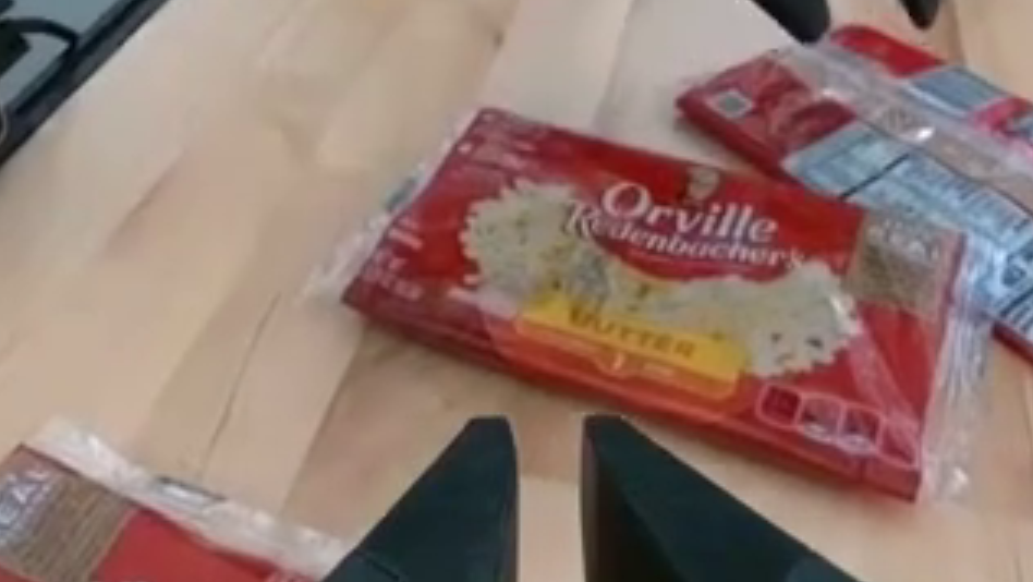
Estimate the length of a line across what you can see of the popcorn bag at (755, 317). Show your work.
Actual size ≈ 18.1 cm
Endpoints: (384, 213), (976, 379)
Apparent size = √((976 - 384)² + (379 - 213)²) = 615 px
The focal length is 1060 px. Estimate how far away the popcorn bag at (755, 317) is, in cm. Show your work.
Distance from the camera = focal length · actual size / apparent size = 1060 · 18.1 / 615 = 31.2 cm
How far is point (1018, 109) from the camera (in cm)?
39.2
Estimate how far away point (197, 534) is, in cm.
25.4
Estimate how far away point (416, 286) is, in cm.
31.0
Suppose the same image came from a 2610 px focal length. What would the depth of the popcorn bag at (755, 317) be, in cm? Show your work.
Distance from the camera = focal length · actual size / apparent size = 2610 · 18.1 / 615 = 76.8 cm
